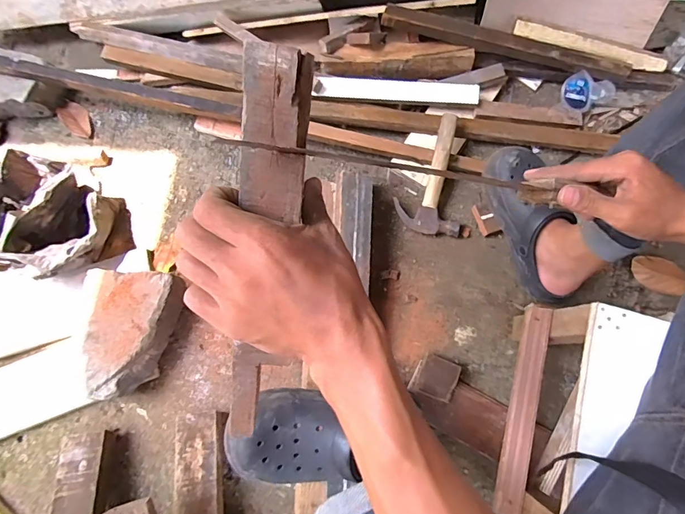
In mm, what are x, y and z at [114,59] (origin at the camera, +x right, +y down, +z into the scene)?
(-440, -384, 837)

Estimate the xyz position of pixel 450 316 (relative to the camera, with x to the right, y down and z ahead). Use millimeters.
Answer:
(190, 105, 721)

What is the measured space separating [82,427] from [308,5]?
847 millimetres

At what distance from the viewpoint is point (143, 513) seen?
0.522 meters

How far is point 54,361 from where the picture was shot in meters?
0.745

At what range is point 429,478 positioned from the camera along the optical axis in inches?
9.43

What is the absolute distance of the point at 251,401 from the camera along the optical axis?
316mm

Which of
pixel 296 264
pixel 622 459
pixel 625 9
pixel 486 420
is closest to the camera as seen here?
pixel 296 264

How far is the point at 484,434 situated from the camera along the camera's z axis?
0.660 m

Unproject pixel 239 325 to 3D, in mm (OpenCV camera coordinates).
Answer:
(-64, 43, 265)

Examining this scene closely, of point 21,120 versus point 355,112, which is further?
point 21,120

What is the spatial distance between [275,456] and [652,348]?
0.476 m

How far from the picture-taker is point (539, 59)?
2.532 feet

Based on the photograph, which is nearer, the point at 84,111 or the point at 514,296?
the point at 514,296

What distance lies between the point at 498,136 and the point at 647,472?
60.1cm

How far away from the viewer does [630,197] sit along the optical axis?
35.6 cm

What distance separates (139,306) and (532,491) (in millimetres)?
634

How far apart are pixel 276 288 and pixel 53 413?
68.5 cm

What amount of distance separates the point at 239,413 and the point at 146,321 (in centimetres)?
42.3

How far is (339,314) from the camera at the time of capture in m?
0.260

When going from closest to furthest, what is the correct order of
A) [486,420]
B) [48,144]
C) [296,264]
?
[296,264]
[486,420]
[48,144]

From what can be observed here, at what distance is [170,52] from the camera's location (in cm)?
83.2

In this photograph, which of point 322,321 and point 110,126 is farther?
point 110,126
